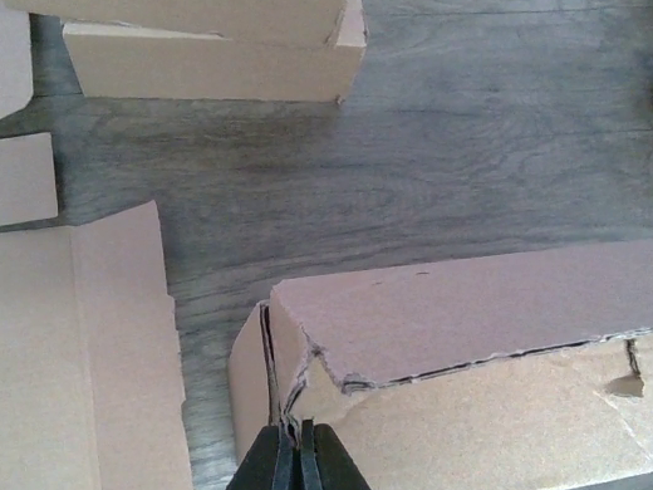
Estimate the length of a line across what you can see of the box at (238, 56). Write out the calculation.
Real size ≈ 18.3 cm
Edges: (80, 79), (365, 38)
Apparent size = √((365 - 80)² + (79 - 38)²) = 288 px
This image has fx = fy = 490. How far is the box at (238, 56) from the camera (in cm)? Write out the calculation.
Distance = focal length × real size / apparent size = 490 × 18.3 / 288 = 31.1 cm
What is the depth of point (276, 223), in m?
0.33
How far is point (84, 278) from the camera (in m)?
0.29
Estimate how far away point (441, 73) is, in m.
0.39
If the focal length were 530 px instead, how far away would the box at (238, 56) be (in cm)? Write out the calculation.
Distance = focal length × real size / apparent size = 530 × 18.3 / 288 = 33.7 cm
